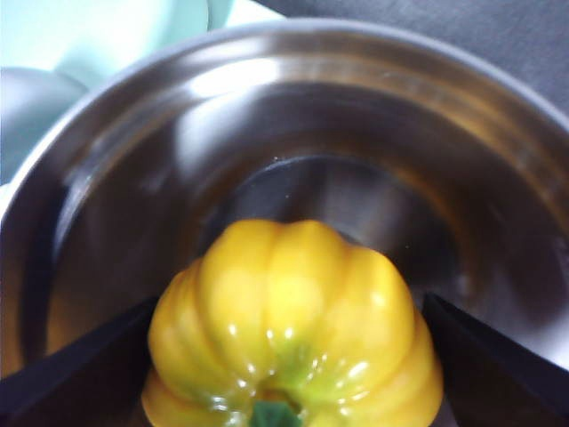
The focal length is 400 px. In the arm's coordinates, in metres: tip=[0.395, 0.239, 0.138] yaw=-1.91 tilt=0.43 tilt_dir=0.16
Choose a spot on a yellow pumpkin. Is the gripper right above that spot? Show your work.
Yellow pumpkin: at (292, 330)
Where the gripper would land: (294, 308)
Gap right in the picture ≈ 0.007 m
Gap up in the picture ≈ 0.005 m, ignoring height (the point only appears below the landing spot because of the viewpoint)
Picture right, in the arm's axes = (cos(yaw), sin(yaw)) = (cos(-1.91), sin(-1.91)) = (-0.333, -0.943)
Picture up, in the arm's axes = (-sin(yaw), cos(yaw)) = (0.943, -0.333)
Move = gap right × picture right + gap up × picture up = 0.007 × (-0.333, -0.943) + 0.005 × (0.943, -0.333) = (0.002, -0.008) m
Goal = tip + move = (0.395, 0.239) + (0.002, -0.008) = (0.397, 0.231) m
Distance to move = √(0.002² + (-0.008)²) = 0.008 m
Lined up (within 0.02 m)? 0.008 < 0.02, so yes
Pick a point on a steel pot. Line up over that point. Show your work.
Steel pot: at (292, 98)
Where the gripper would land: (294, 308)
Gap right in the picture ≈ -0.002 m
Gap up in the picture ≈ 0.065 m
Picture right, in the arm's axes = (cos(yaw), sin(yaw)) = (cos(-1.91), sin(-1.91)) = (-0.333, -0.943)
Picture up, in the arm's axes = (-sin(yaw), cos(yaw)) = (0.943, -0.333)
Move = gap right × picture right + gap up × picture up = -0.002 × (-0.333, -0.943) + 0.065 × (0.943, -0.333) = (0.062, -0.020) m
Goal = tip + move = (0.395, 0.239) + (0.062, -0.020) = (0.457, 0.219) m
Distance to move = √(0.062² + (-0.020)²) = 0.065 m
Lined up before the move (within 0.02 m)? 0.065 ≥ 0.02, so no
